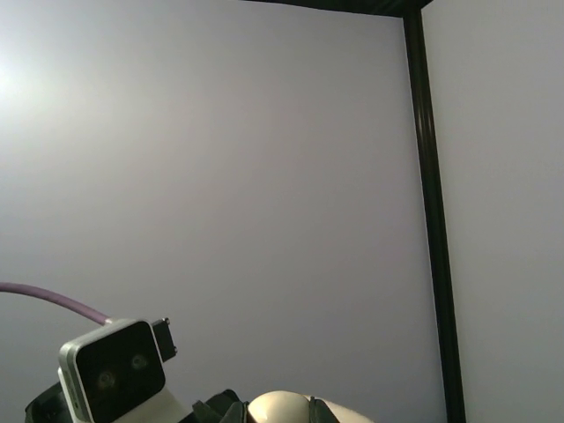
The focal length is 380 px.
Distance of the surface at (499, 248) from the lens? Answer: About 73.4 cm
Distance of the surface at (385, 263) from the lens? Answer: About 83.9 cm
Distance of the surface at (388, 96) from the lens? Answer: About 86.7 cm
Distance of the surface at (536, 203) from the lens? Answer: About 65.9 cm
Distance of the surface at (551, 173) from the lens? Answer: About 63.2 cm
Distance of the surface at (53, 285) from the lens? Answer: About 60.1 cm
